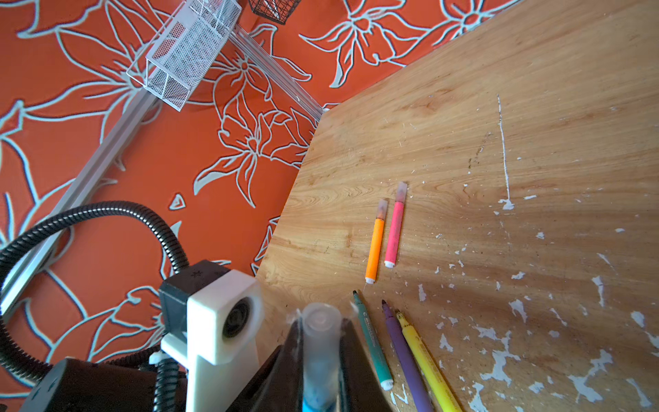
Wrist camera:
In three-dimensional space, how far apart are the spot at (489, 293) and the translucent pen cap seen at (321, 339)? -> approximately 24.4 cm
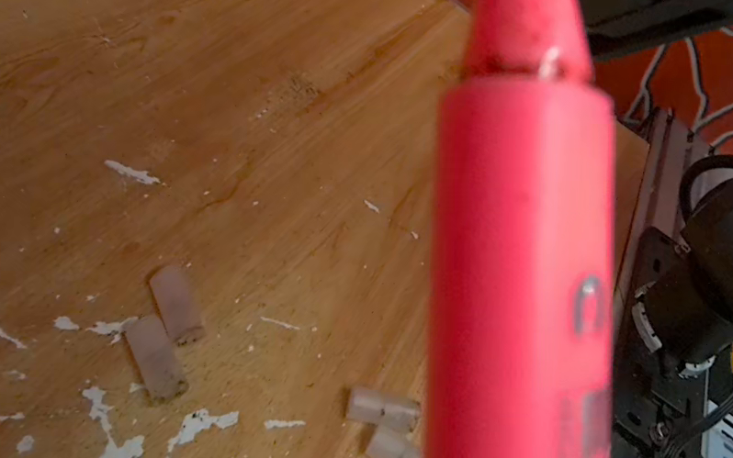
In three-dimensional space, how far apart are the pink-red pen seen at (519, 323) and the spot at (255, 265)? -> approximately 32.9 cm
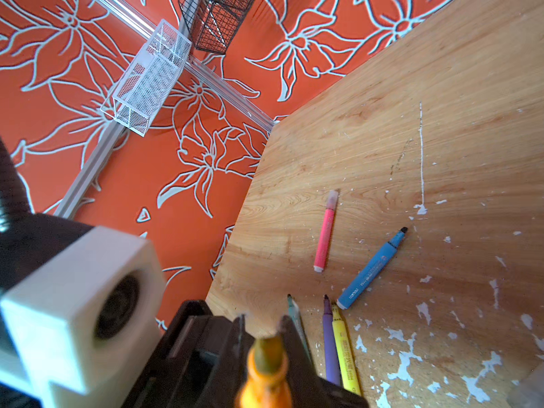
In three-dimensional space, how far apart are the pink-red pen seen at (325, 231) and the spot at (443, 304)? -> approximately 17.8 cm
